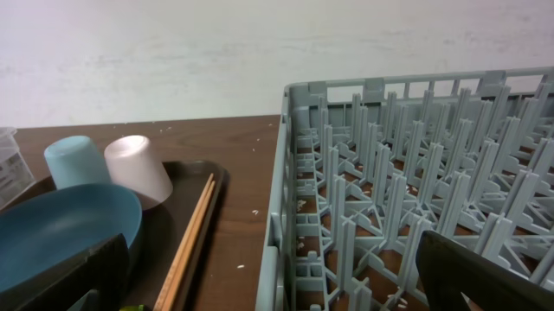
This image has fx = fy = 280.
Operator: Does the light-blue bowl at 78,215 appear on the left or right relative to the tool tip? Reply in plain English.
Robot: For the light-blue bowl at 78,215, it's left.
Operator: Does the brown serving tray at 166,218 appear on the left or right relative to the tool tip? Reply in plain English.
Robot: For the brown serving tray, it's left.
Operator: how far in front of the tool tip is the light-blue bowl at 78,215, along the approach
[inches] Reply in plain English.
Robot: Looks like 8.6 inches.
Operator: Tell me how much farther the gripper must advance to line up with the brown serving tray. [inches] Reply in plain English.
Robot: Approx. 8.6 inches.
